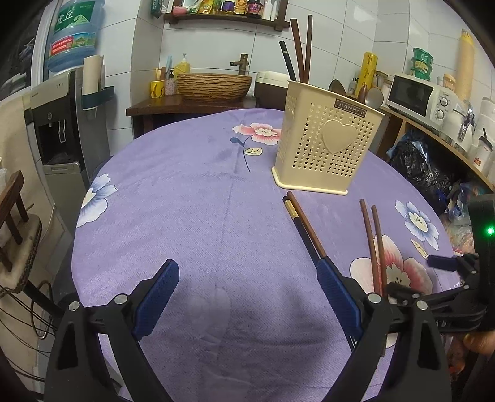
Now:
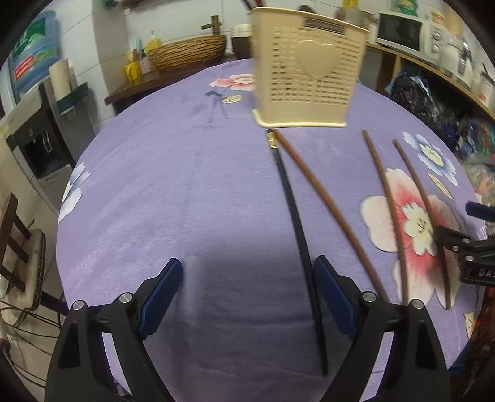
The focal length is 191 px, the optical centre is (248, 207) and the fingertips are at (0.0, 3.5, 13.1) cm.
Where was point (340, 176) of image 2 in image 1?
[337, 240]
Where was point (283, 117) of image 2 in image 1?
[298, 182]
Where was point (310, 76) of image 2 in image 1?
[328, 150]
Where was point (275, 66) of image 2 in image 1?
[302, 139]
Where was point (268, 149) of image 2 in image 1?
[283, 209]
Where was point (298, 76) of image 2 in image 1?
[318, 149]
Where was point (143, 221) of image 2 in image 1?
[174, 252]
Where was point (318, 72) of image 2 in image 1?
[335, 147]
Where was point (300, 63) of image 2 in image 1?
[323, 138]
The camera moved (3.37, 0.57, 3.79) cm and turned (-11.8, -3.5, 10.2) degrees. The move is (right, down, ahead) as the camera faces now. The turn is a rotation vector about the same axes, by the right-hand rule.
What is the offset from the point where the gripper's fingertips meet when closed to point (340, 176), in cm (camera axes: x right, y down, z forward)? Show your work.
Match in image 1: (337, 240)
Lens distortion: too large to triangulate
Estimated depth ≈ 16.8 cm
Right of the camera ≈ 8.9 cm
Down from the camera ≈ -3.0 cm
From the fingertips = (right, down, depth) − fingertips = (8.9, -3.0, 16.8) − (0.0, 3.5, 13.1) = (8.9, -6.5, 3.7) cm
Would closing now pinch that exact spot? no
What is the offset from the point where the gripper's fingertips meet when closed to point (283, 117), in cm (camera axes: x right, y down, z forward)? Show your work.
Match in image 1: (298, 182)
Lens distortion: too large to triangulate
Estimated depth ≈ 21.8 cm
Right of the camera ≈ 4.5 cm
Down from the camera ≈ -11.3 cm
From the fingertips = (right, down, depth) − fingertips = (4.5, -11.3, 21.8) − (0.0, 3.5, 13.1) = (4.5, -14.8, 8.7) cm
Would closing now pinch that exact spot? no
